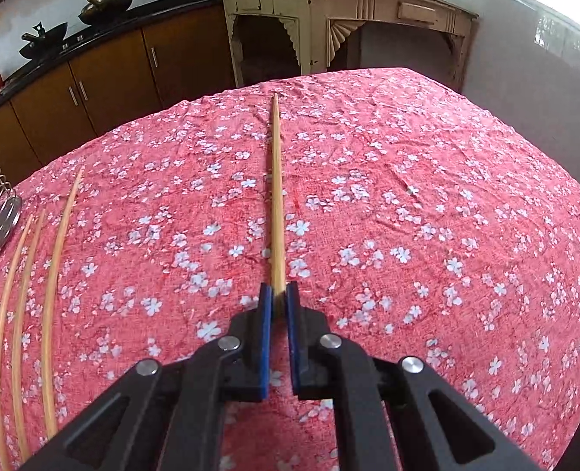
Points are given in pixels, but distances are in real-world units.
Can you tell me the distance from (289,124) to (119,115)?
3.906 feet

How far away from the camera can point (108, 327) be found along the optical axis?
0.112 m

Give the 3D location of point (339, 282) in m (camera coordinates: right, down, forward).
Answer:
(0.025, 0.023, 0.131)

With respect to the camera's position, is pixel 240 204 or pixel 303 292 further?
pixel 240 204

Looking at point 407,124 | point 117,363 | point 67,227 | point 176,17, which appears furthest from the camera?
point 176,17

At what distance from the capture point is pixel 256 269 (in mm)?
136

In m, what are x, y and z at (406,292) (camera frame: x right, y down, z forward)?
(0.060, 0.030, 0.126)

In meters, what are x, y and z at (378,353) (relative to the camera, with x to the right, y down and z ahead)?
(0.040, 0.053, 0.107)

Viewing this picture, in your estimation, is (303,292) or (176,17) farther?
(176,17)

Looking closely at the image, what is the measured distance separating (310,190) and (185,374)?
0.137 meters

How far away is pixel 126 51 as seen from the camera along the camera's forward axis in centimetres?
77.1

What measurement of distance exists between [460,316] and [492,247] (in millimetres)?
62

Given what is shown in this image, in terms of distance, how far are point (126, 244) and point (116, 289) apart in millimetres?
34

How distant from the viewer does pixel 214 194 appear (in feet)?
0.569

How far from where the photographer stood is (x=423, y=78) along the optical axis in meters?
0.356

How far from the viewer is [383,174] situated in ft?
0.603

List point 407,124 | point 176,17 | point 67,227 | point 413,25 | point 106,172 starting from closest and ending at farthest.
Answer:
1. point 67,227
2. point 106,172
3. point 407,124
4. point 413,25
5. point 176,17

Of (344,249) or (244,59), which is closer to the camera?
(344,249)

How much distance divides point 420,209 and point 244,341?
5.50 inches

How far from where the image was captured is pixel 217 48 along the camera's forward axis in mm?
990

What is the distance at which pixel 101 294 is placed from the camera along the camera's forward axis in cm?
12.4

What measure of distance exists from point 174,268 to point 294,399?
9.2 centimetres

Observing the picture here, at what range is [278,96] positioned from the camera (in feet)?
0.907
